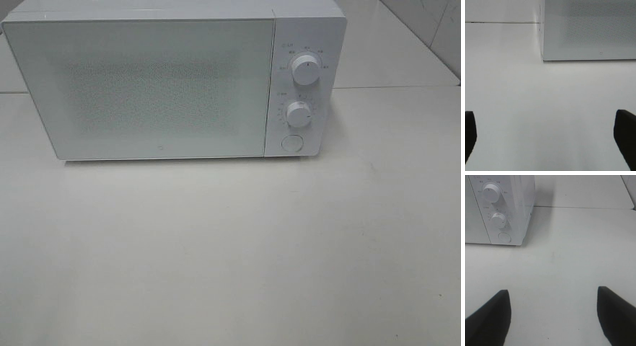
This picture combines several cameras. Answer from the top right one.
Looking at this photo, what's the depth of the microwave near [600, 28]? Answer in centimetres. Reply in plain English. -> The estimated depth of the microwave near [600, 28] from the camera is 43.4 cm.
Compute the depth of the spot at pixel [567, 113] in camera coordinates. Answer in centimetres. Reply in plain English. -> The camera is separated from the spot at pixel [567, 113] by 40.3 cm.
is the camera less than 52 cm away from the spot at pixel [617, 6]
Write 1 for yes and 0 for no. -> 1
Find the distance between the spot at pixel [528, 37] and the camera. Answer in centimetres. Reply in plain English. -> The depth of the spot at pixel [528, 37] is 59.7 cm.
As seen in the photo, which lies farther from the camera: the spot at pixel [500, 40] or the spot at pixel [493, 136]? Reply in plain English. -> Depth comparison of the spot at pixel [500, 40] and the spot at pixel [493, 136]: the farther is the spot at pixel [500, 40].
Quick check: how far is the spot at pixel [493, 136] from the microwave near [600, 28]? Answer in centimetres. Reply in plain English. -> As the crow flies, the spot at pixel [493, 136] to the microwave near [600, 28] is 35.1 cm.
